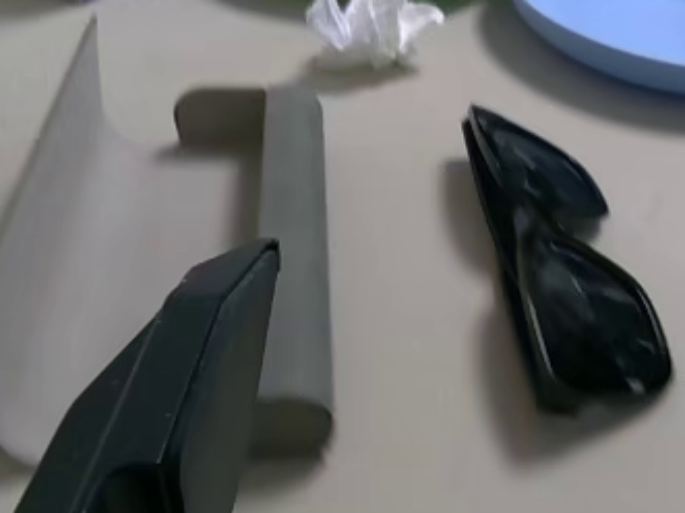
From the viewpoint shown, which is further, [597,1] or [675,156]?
[597,1]

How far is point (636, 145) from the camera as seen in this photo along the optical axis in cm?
34.2

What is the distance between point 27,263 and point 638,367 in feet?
0.59

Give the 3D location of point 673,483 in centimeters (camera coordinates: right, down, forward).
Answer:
(9.3, 6.4, 22.3)

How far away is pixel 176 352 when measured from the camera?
96mm

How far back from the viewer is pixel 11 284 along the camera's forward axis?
223 millimetres

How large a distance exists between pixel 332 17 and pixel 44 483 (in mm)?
313

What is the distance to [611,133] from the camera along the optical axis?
0.35 metres

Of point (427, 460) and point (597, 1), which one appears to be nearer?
point (427, 460)

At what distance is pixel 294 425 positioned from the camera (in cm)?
22.2

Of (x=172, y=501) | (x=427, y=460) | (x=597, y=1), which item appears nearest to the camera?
(x=172, y=501)

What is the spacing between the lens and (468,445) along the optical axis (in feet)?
0.76

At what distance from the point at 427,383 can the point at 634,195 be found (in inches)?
5.10

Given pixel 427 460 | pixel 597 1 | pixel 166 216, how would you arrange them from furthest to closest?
pixel 597 1 → pixel 166 216 → pixel 427 460

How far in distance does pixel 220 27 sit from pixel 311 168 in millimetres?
155

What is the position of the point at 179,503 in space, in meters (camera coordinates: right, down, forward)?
(-0.016, 0.025, 0.085)

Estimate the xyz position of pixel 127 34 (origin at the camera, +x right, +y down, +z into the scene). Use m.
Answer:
(-0.102, -0.107, 0.406)

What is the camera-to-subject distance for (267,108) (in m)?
0.31

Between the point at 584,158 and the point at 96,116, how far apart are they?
19.4cm

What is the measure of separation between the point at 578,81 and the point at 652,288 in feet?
0.47

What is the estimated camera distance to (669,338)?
0.856ft

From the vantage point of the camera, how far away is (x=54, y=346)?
0.26m

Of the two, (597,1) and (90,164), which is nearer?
(90,164)
